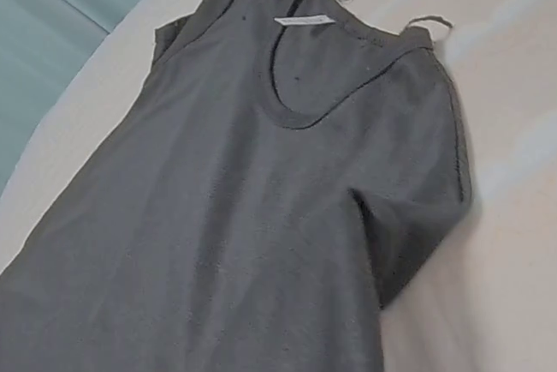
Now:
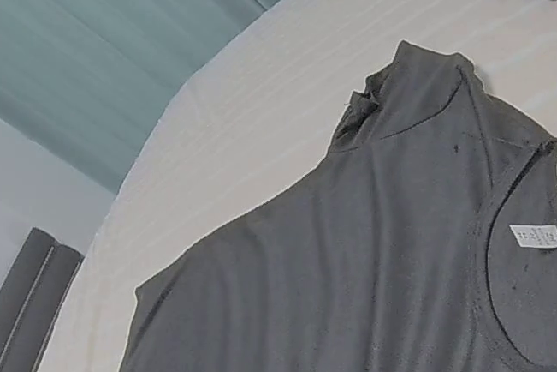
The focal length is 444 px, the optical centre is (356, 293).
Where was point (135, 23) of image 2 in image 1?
out of view
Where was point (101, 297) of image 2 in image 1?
out of view
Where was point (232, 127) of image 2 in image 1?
[62, 147]
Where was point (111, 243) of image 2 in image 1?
out of view
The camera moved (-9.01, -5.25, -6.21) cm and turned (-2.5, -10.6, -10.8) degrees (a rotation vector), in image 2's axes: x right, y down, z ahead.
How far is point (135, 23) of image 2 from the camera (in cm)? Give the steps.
Same point in image 1: out of view, so can't triangulate
Depth by eye: about 164.7 cm
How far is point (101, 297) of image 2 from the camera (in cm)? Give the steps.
Same point in image 1: out of view, so can't triangulate
Depth by eye: about 84.6 cm
